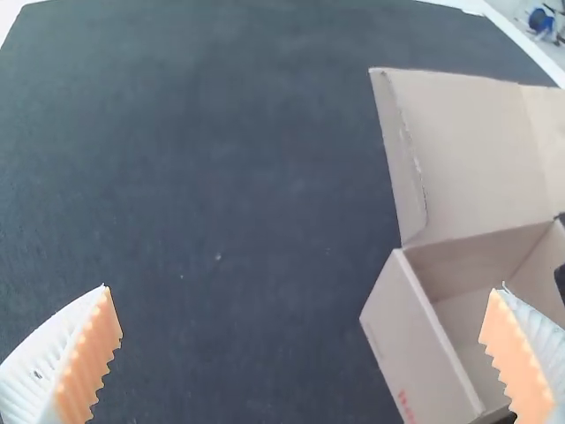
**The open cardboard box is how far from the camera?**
34.8 centimeters

